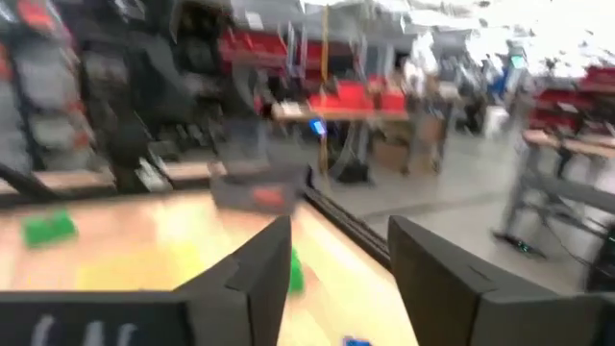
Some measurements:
* **real distance the spot at pixel 435,129 to the spot at pixel 284,141:** 1.8m
* **camera depth of the spot at pixel 226,17:** 0.3m
* **point-to-point distance the spot at pixel 409,36–the spot at pixel 226,17:** 5.2m
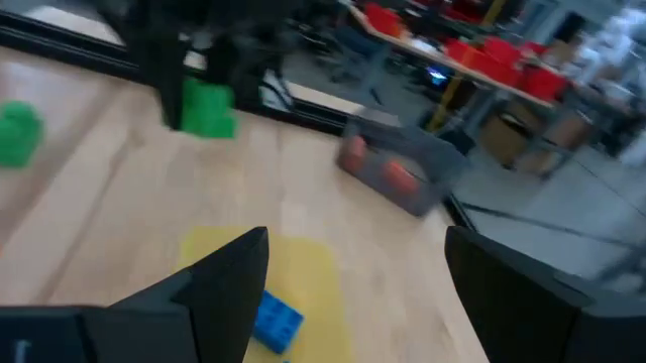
* **real distance the spot at pixel 565,281 to the spot at pixel 378,28:** 2.4m
* **camera depth of the spot at pixel 323,100:** 0.7m
* **point-to-point distance the spot at pixel 323,100–the spot at pixel 259,74:** 0.2m
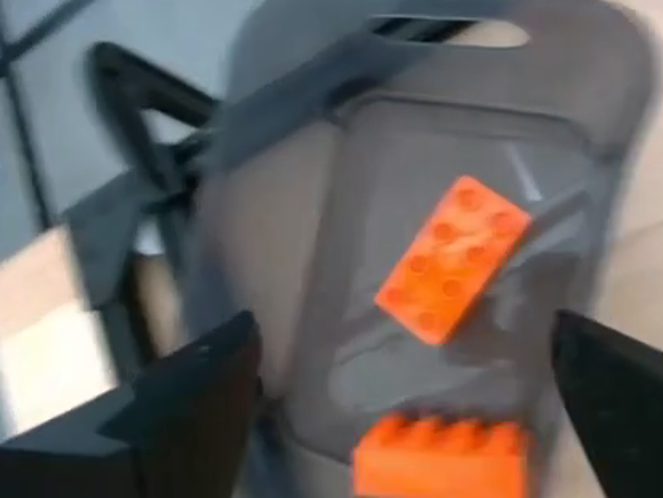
* **real distance the spot at pixel 45,50 to the spot at pixel 646,5:** 1.8m
* **camera depth of the spot at pixel 45,50:** 1.6m
* **point-to-point distance the spot at pixel 541,387–the spot at pixel 175,410:** 0.2m
